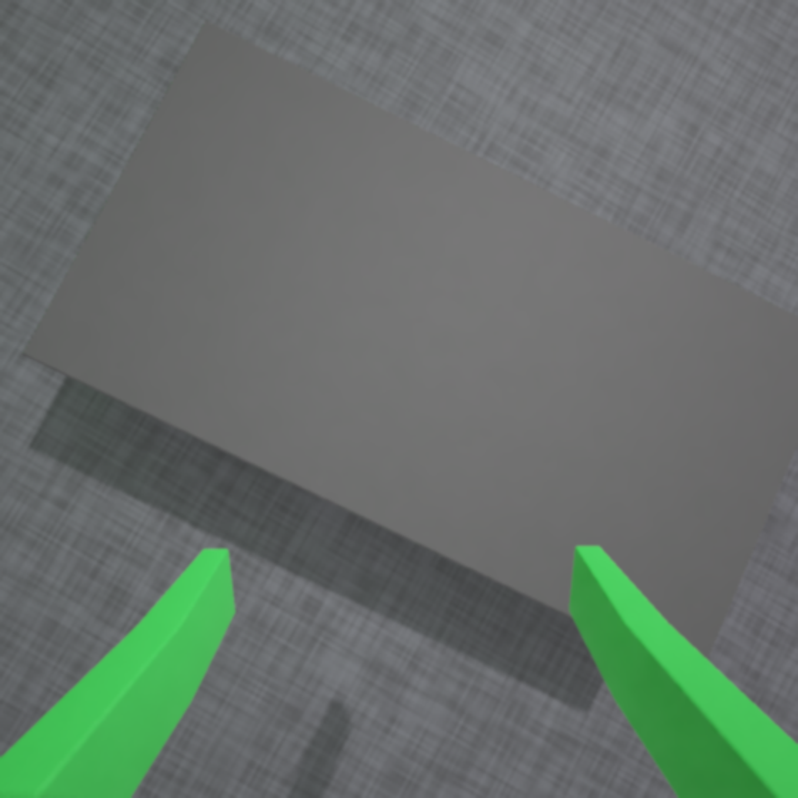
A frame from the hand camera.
Operator: Would a 13 cm advance of the TCP along its approach vector fall short of pixel 348,718? Yes or no?
Robot: no
Operator: How far is pixel 358,693 beyond where the jaws currently end, along the gripper axis? Use centimeters. Answer in a sentence.
Robot: Pixel 358,693 is 6.9 cm ahead.
Operator: Along the approach direction, how far must the gripper still advance to reach pixel 741,63? Use centimeters. Tell me briefly.
Robot: About 15.6 cm.
Operator: Is pixel 741,63 leftwards compared to the claw? Yes or no?
Robot: no
Operator: sideways and vertical correction to aim the gripper at pixel 358,693? Use centimeters. Reply in plain English.
Robot: 1.6 cm to the left and 10.0 cm down, then it's aligned.
Operator: As seen by the hand camera, should the hand move up or down to line up on pixel 741,63? Tell me briefly.
Robot: Up from the camera's view.
Operator: Give the two-axis move, ignoring depth, that centers the gripper on pixel 348,718. Use centimeters. Answer in a sentence.
Robot: Slide 2.0 cm to the left and 10.9 cm down.
